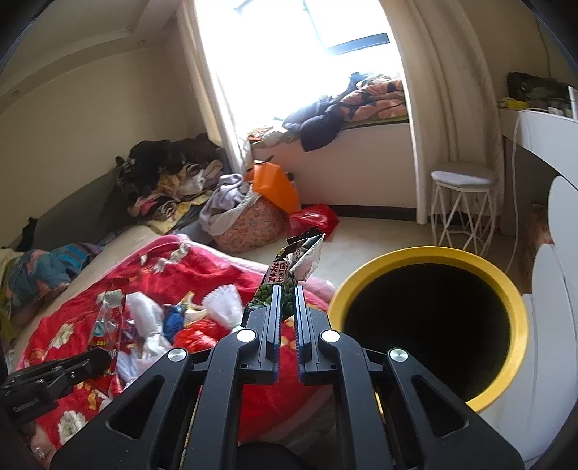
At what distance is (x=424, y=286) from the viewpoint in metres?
0.30

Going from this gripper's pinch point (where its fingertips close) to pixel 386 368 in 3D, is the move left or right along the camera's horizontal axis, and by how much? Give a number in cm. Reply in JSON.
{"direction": "right", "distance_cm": 3.4}

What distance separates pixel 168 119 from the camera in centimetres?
216.7

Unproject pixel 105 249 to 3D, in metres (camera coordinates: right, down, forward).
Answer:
(-1.409, 0.089, 1.283)

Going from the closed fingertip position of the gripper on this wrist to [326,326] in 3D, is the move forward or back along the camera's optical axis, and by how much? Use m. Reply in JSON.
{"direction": "back", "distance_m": 0.042}

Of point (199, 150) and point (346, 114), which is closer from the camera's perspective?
point (346, 114)

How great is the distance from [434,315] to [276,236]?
139.7 centimetres

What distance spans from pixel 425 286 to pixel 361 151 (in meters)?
1.20

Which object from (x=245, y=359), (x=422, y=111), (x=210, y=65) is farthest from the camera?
(x=210, y=65)

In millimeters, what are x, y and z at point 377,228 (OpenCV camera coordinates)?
(596, -63, 1394)

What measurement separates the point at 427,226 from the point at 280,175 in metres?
1.07

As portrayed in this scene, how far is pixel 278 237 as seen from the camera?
5.431ft

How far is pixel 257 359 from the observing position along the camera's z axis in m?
0.07

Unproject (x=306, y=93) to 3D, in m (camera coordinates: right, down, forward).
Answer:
(0.171, -1.353, 1.769)

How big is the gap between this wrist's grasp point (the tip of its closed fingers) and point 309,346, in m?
0.06

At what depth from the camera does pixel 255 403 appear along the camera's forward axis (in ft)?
0.65

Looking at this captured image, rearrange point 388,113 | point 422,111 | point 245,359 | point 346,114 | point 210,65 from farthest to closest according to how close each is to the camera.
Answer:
point 210,65, point 346,114, point 388,113, point 422,111, point 245,359

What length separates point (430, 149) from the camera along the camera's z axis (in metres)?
0.86

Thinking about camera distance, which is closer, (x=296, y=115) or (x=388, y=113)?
(x=388, y=113)

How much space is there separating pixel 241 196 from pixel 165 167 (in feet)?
2.35

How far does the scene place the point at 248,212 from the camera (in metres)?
1.49

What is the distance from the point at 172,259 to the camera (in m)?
0.61

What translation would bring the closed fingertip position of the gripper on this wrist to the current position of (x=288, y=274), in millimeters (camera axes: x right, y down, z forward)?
(-1, -14, 4)

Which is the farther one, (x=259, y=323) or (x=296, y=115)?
(x=296, y=115)

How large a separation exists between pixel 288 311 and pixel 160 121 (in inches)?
114.11

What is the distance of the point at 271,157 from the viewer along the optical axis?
158.8 cm

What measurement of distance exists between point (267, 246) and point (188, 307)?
1.25 metres
